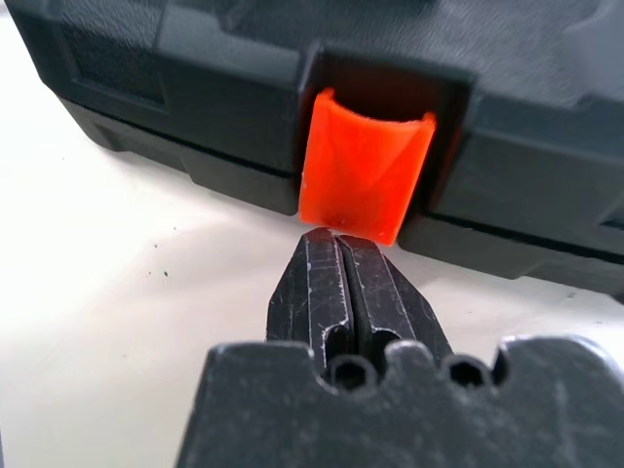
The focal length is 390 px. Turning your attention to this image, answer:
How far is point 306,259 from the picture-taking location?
3.01 inches

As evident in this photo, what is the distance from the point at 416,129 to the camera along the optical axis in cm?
7.6

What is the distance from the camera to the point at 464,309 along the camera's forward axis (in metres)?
0.111

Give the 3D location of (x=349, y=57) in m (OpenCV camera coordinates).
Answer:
(0.009, -0.036, 0.079)

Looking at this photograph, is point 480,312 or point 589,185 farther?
point 480,312

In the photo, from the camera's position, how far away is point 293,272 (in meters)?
0.074

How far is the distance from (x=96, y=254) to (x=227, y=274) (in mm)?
47

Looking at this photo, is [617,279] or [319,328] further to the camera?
[617,279]

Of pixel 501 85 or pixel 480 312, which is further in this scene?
pixel 480 312

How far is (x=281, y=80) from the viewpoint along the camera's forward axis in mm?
81

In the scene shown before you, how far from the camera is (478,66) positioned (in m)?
0.075

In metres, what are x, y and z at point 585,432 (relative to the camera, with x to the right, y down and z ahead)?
(0.028, 0.020, 0.038)

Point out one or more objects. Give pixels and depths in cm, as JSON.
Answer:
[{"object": "orange latch", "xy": [363, 177], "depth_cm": 8.7}]

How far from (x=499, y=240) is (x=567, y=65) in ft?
0.136

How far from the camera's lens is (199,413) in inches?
1.71

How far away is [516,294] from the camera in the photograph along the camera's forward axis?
4.50 inches

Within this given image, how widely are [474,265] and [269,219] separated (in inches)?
2.66
